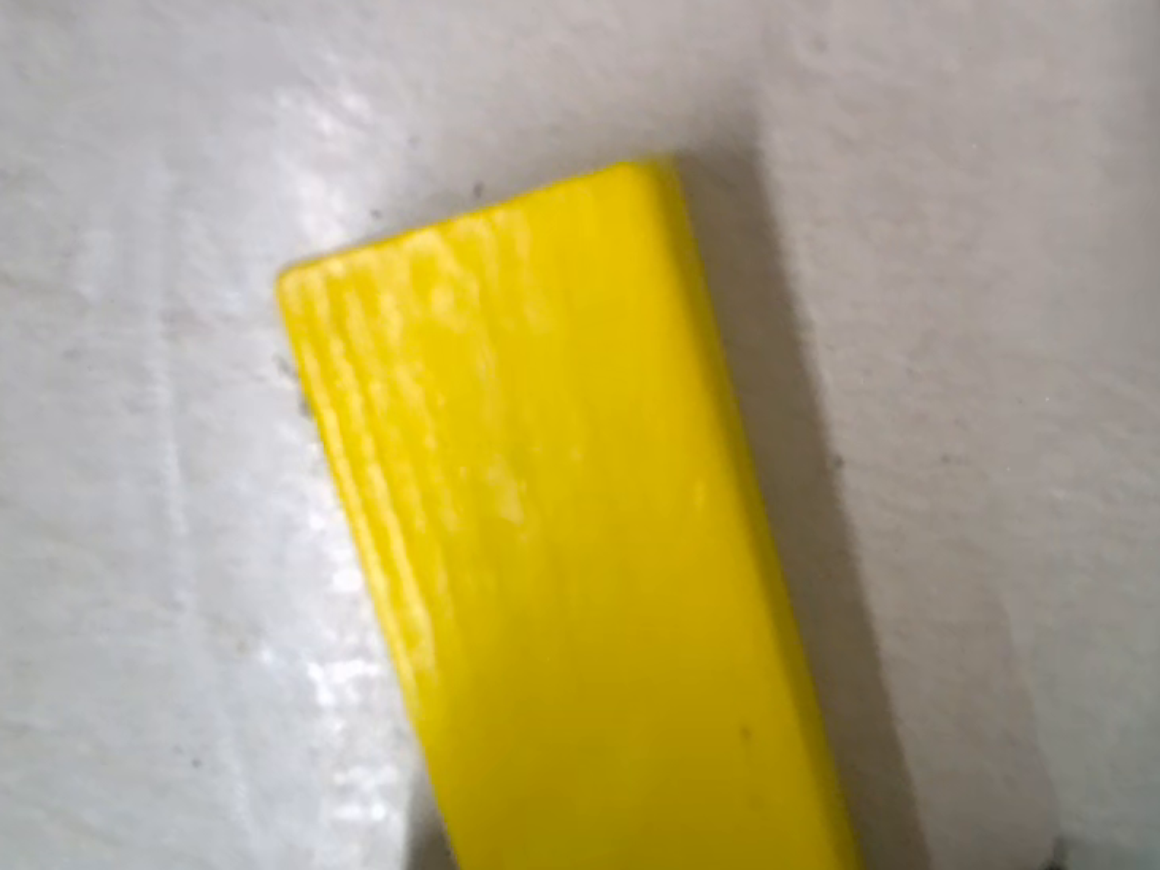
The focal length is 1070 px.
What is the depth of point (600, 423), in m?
0.081
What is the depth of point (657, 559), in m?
0.083
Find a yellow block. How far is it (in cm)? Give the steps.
Location: (513, 373)
Endpoints: (443, 817), (818, 717)
Size in pixels = √((818 − 443)² + (817 − 717)²) = 388 px
Actual size ≈ 3.1 cm
Depth = focal length × actual size / size in pixels = 1070 × 3.1 / 388 = 8.5 cm
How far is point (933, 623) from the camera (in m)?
0.096
